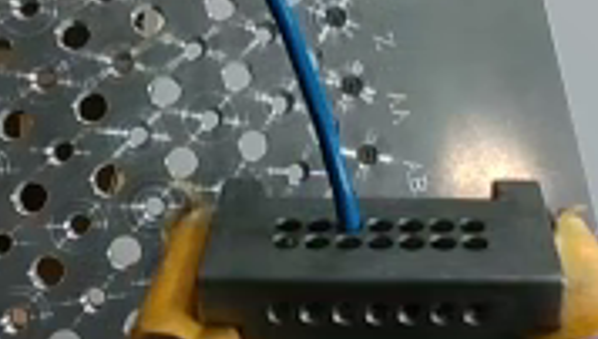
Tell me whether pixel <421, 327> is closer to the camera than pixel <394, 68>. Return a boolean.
true

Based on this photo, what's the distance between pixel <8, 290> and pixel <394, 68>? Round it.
roughly 12 cm

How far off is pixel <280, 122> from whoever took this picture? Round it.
roughly 28 cm

